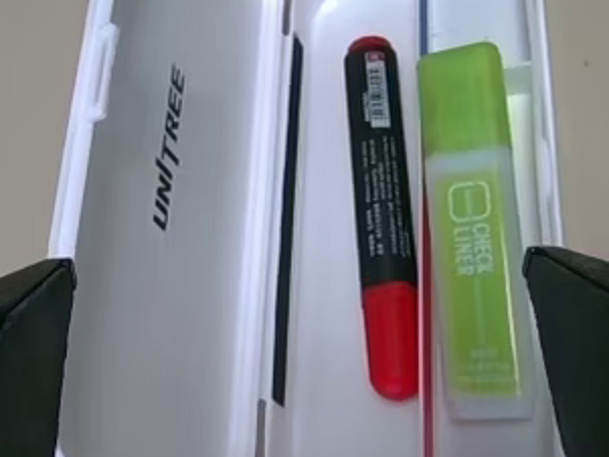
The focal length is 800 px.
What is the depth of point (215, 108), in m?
0.26
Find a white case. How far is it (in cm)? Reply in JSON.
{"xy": [170, 191], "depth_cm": 23.6}
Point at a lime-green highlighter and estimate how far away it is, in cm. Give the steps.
Pixel: (470, 229)
Edges: (460, 48), (487, 421)
Apparent size = sqrt((487 - 460)**2 + (421 - 48)**2) = 374 px
Real size ~ 11.1 cm
Depth = focal length * real size / apparent size = 800 * 11.1 / 374 = 23.7 cm
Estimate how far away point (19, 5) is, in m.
0.39
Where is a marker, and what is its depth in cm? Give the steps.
Pixel: (383, 221)
Edges: (357, 221), (411, 217)
Apparent size = sqrt((411 - 357)**2 + (221 - 217)**2) = 54 px
Real size ~ 1.7 cm
Depth = focal length * real size / apparent size = 800 * 1.7 / 54 = 25.2 cm
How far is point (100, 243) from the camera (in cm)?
20.4
